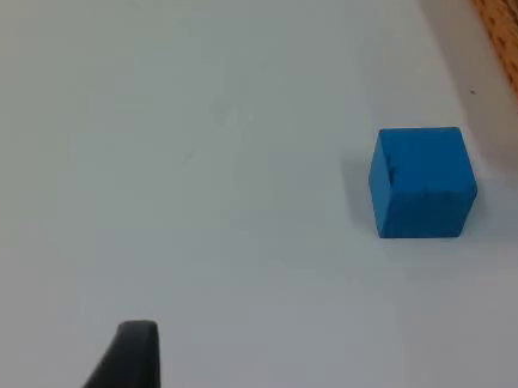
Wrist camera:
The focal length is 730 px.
> Does the blue cube seen at (424, 187) have to shift right or left so it's in the horizontal middle of the photo?
left
> With the gripper fingers opening to 9 centimeters, is the blue cube seen at (424, 187) narrow enough to fit between them?
Yep
